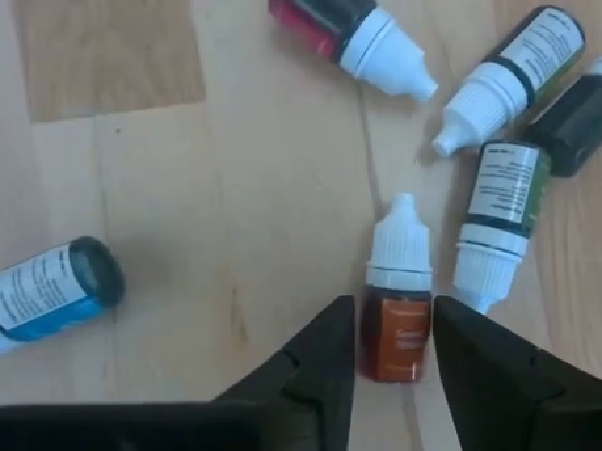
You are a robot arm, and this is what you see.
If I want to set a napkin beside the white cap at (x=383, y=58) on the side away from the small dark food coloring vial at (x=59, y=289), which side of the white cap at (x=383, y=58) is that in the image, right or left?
right

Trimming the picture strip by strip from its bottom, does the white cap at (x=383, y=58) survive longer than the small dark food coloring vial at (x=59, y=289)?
yes

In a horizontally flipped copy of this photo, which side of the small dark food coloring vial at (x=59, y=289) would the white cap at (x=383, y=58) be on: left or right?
left

